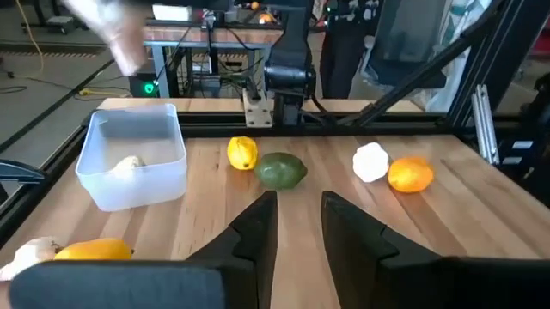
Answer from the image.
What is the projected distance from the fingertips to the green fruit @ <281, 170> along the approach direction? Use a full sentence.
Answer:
The fingertips would draw even with the green fruit @ <281, 170> after a forward move of 27 cm.
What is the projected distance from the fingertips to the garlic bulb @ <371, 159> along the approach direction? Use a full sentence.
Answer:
The fingertips would draw even with the garlic bulb @ <371, 159> after a forward move of 30 cm.
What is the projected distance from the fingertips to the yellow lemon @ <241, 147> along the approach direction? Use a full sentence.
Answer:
The fingertips would draw even with the yellow lemon @ <241, 147> after a forward move of 31 cm.
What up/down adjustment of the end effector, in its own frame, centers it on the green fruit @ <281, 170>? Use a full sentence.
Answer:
The up/down offset of the green fruit @ <281, 170> from the tool axis, in the tool frame, is 10 cm down.
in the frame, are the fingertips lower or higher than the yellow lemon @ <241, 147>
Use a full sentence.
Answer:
The fingertips are lower in the frame.
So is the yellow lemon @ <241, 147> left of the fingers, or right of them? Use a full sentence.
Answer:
Compared with the jaws, the yellow lemon @ <241, 147> is off to the left.
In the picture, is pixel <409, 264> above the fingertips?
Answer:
No.
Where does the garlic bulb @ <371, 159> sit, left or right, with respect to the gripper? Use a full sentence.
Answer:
In this image, the garlic bulb @ <371, 159> sits on the gripper's right.
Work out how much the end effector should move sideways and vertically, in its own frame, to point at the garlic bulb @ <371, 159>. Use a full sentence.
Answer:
In the tool frame, pointing the fingers straight at the garlic bulb @ <371, 159> calls for a shift of 13 cm right and 9 cm down.
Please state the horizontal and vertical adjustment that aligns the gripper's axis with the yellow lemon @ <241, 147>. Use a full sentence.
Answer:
The alignment correction needed for the yellow lemon @ <241, 147> in gripper coordinates is 7 cm left and 8 cm down.
